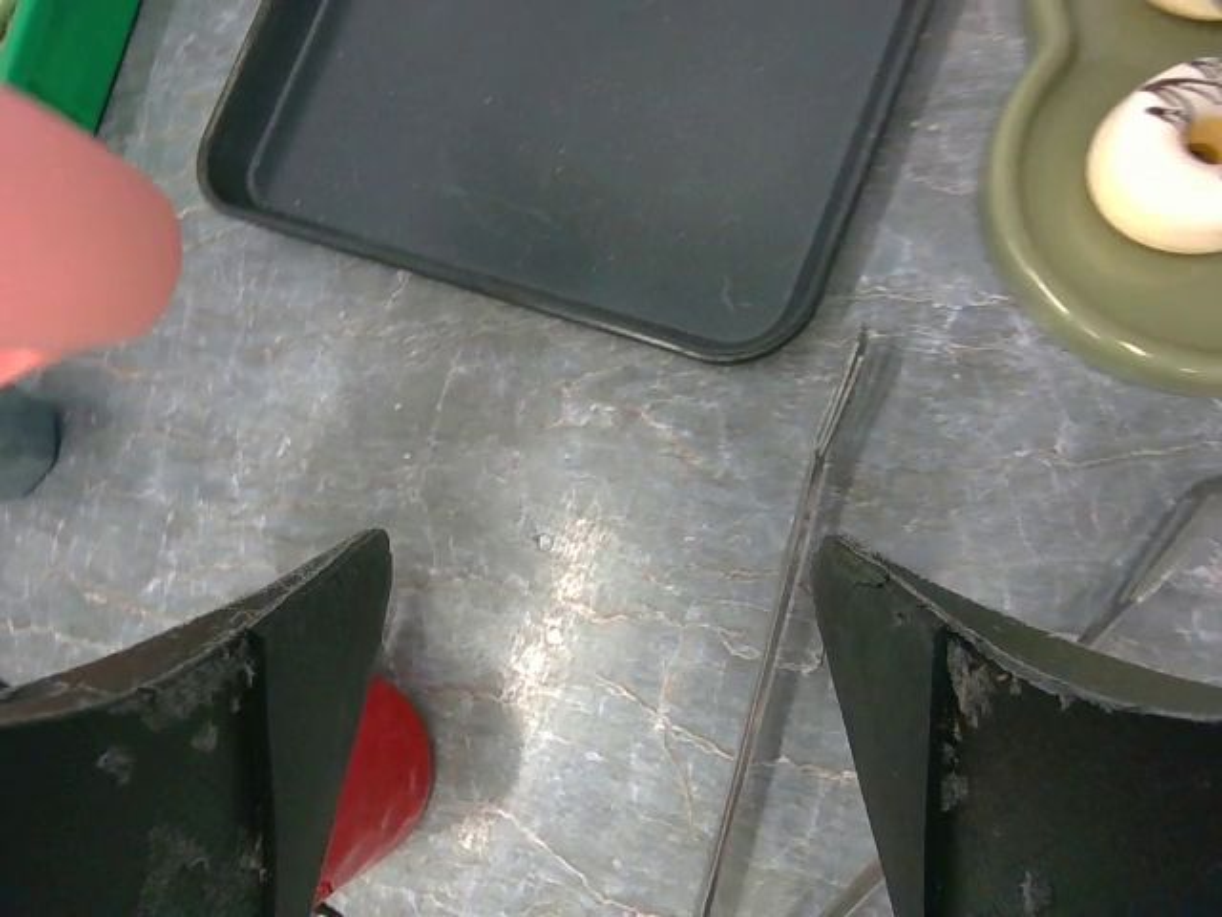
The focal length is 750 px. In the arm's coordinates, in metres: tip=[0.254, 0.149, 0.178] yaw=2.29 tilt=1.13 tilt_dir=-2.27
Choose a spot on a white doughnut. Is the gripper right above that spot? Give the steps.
White doughnut: pixel (1156, 190)
Spot straight below the gripper: (719, 591)
Gap right in the image ≈ 0.164 m
Gap up in the image ≈ 0.133 m
Image right, in the arm's axes = (cos(yaw), sin(yaw)) = (cos(2.29), sin(2.29)) = (-0.659, 0.752)
Image up, in the arm's axes = (-sin(yaw), cos(yaw)) = (-0.752, -0.659)
Move = gap right · image right + gap up · image up = 0.164 · (-0.659, 0.752) + 0.133 · (-0.752, -0.659) = (-0.208, 0.036) m
New position = tip + move = (0.254, 0.149) + (-0.208, 0.036) = (0.046, 0.185) m
Distance to move = √((-0.208)² + 0.036²) = 0.211 m
Lined up (within 0.02 m)? 0.211 ≥ 0.02, so no
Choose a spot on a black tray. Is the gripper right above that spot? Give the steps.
Black tray: pixel (631, 167)
Spot straight below the gripper: (719, 591)
Gap right in the image ≈ -0.032 m
Gap up in the image ≈ 0.197 m
Image right, in the arm's axes = (cos(yaw), sin(yaw)) = (cos(2.29), sin(2.29)) = (-0.659, 0.752)
Image up, in the arm's axes = (-sin(yaw), cos(yaw)) = (-0.752, -0.659)
Move = gap right · image right + gap up · image up = -0.032 · (-0.659, 0.752) + 0.197 · (-0.752, -0.659) = (-0.127, -0.154) m
New position = tip + move = (0.254, 0.149) + (-0.127, -0.154) = (0.127, -0.005) m
Distance to move = √((-0.127)² + (-0.154)²) = 0.200 m
Lined up (within 0.02 m)? 0.200 ≥ 0.02, so no
